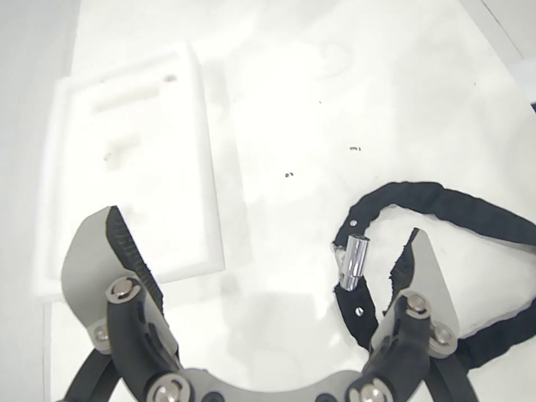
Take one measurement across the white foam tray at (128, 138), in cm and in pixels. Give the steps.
Actual size ≈ 20.7 cm
Edges: (42, 180), (211, 160)
Size in the image = √((211 - 42)² + (180 - 160)²) = 170 px
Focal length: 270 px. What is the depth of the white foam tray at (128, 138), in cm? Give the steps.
Depth = focal length · actual size / size in the image = 270 · 20.7 / 170 = 32.9 cm
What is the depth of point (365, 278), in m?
0.24
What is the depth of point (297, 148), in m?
0.32
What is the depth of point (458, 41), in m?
0.33
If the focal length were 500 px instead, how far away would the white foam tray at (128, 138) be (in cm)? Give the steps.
Depth = focal length · actual size / size in the image = 500 · 20.7 / 170 = 60.9 cm
